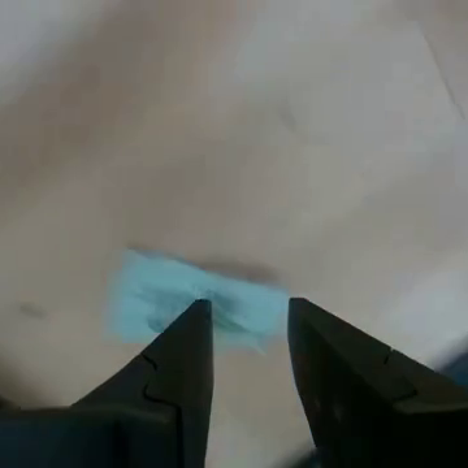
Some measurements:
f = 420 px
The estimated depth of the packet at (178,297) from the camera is 15.5 cm.
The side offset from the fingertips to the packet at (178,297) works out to 2.1 cm to the left.
